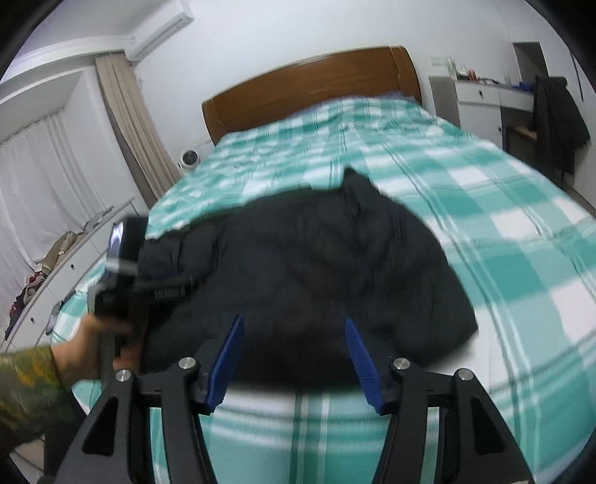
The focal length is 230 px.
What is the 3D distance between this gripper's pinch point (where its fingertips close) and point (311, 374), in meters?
0.065

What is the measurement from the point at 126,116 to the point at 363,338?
2621 mm

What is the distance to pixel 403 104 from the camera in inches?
43.13

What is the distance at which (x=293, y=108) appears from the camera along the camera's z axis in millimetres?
1510

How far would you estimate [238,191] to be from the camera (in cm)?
63.3

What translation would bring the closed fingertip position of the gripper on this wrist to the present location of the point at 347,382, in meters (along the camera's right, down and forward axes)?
(0.039, 0.061, 0.024)

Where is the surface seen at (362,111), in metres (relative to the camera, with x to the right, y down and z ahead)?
(0.411, -0.877, 1.144)

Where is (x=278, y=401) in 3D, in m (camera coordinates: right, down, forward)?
(-0.013, 0.120, 0.160)

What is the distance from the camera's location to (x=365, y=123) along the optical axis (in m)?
1.069

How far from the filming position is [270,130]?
1.366m

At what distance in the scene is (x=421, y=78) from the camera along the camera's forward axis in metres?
1.189

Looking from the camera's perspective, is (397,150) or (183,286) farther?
(397,150)

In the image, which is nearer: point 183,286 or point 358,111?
point 183,286

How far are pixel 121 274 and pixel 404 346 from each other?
0.851 ft

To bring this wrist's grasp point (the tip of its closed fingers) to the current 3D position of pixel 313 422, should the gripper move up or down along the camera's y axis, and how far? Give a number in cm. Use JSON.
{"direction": "down", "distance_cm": 8.9}

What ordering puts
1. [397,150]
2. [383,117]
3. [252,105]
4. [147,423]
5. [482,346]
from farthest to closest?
[252,105]
[383,117]
[397,150]
[482,346]
[147,423]

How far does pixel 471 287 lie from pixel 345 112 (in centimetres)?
135.4

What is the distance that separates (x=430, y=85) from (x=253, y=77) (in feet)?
4.740

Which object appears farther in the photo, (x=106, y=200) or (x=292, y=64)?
(x=106, y=200)

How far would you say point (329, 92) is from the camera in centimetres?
138.0

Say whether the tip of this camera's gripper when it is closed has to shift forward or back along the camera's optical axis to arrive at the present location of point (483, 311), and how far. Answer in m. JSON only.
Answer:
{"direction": "forward", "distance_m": 0.025}

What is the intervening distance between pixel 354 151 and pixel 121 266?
70.0 cm

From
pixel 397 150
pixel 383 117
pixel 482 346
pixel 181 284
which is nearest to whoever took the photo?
pixel 482 346

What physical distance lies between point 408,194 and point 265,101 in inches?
66.09

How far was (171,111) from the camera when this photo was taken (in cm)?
174.8

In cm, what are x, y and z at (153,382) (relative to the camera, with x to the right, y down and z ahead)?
(-5.3, 4.8, 6.4)

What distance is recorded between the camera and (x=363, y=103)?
1156mm
